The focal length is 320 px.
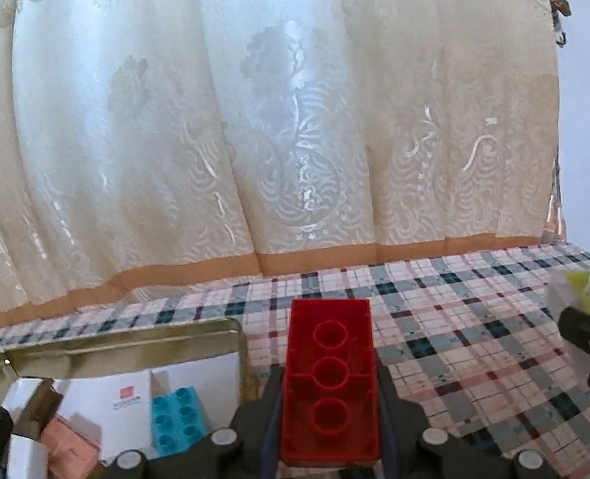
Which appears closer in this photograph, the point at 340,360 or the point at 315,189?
the point at 340,360

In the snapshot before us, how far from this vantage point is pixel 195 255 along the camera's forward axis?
38.6 cm

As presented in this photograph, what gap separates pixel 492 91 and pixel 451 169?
0.398 ft

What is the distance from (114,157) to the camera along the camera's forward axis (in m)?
0.35

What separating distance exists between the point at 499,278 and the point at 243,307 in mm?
311

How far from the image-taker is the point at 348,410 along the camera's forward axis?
0.09m

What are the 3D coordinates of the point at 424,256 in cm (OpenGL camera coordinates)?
(17.4, -1.9, -41.0)

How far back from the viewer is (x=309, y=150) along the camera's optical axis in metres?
0.34

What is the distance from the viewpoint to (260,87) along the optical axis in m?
0.32

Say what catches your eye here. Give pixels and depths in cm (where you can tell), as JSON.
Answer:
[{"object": "cyan brick", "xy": [179, 417], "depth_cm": 15.2}, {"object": "cream lace curtain", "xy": [286, 147]}, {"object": "gold metal tin", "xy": [139, 347], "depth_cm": 23.7}, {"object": "red toy brick", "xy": [331, 383], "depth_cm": 10.2}]

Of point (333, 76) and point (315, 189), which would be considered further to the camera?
point (315, 189)

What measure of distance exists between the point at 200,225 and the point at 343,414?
31.6cm

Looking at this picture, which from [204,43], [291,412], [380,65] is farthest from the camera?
[380,65]

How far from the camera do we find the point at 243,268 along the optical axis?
15.61 inches

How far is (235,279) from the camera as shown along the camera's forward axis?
39.8cm

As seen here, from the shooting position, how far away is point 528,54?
294mm

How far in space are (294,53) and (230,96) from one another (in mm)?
82

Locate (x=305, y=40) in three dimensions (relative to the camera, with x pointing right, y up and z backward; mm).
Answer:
(5, 213, -294)
